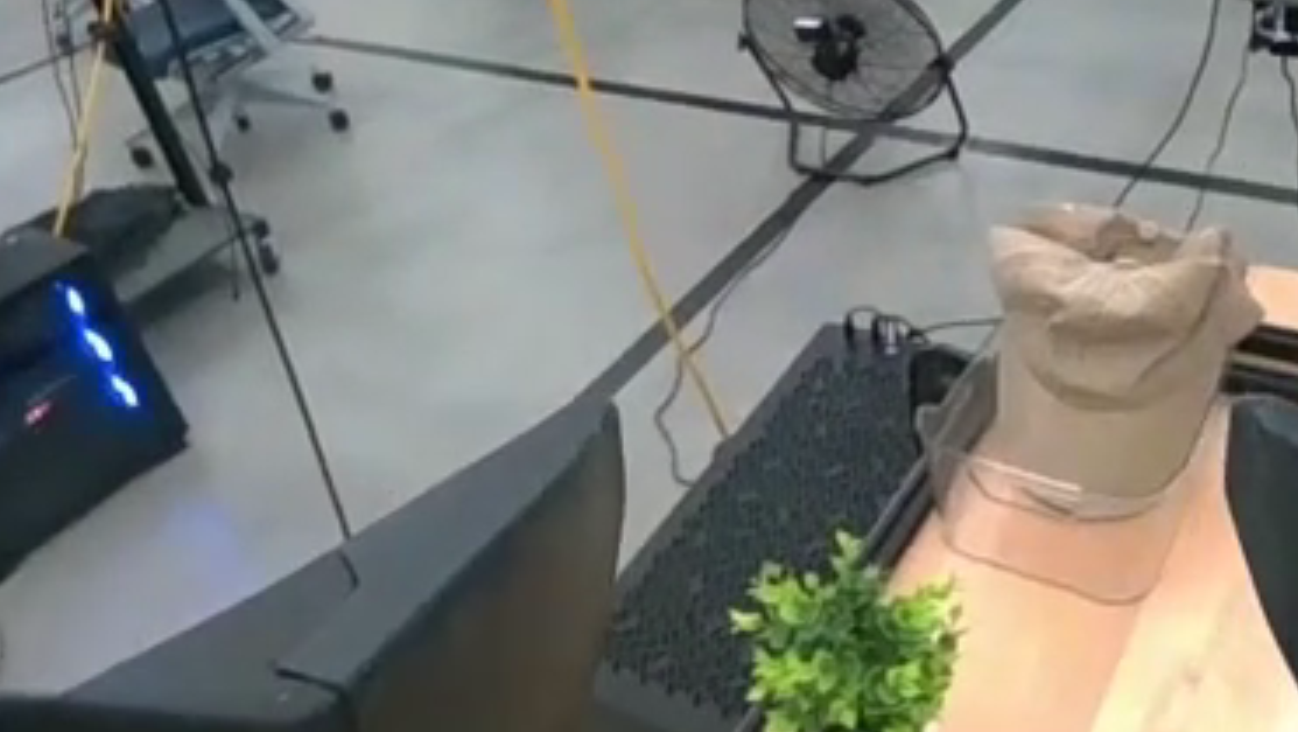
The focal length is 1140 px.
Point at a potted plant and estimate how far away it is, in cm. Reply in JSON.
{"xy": [855, 646], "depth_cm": 56.2}
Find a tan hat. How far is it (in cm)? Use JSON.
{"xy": [1128, 306], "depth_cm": 72.0}
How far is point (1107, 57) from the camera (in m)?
3.572
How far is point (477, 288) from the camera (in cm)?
281.9
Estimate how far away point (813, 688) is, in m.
0.555
